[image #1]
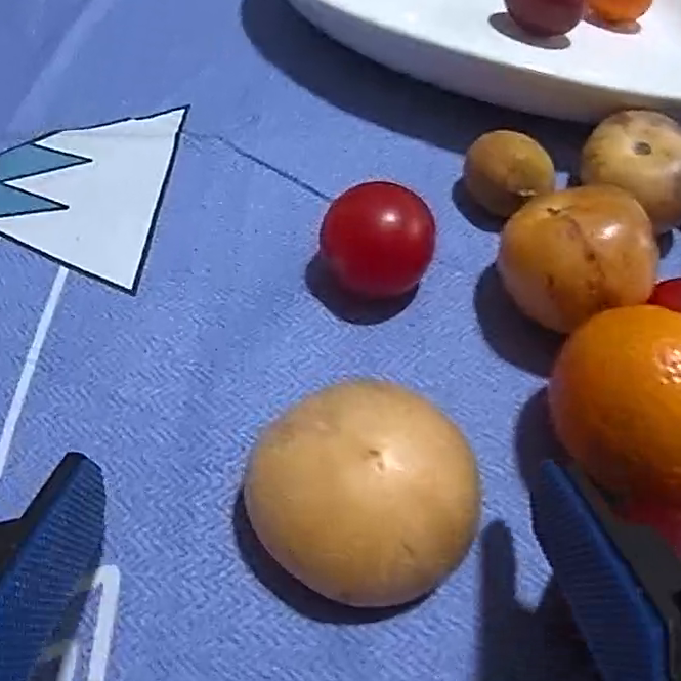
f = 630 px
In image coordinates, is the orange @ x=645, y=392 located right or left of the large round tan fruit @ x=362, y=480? Right
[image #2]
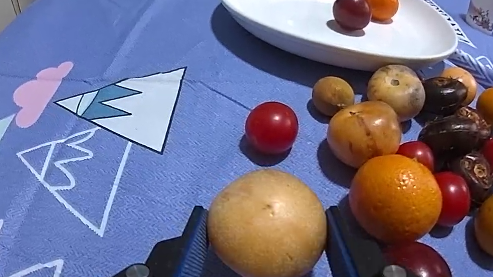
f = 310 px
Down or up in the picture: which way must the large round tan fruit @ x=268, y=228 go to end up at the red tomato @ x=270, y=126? Up
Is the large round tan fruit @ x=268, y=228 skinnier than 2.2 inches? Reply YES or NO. YES
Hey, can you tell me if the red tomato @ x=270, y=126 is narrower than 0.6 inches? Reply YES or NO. NO
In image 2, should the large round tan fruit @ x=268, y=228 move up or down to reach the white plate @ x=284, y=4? Up
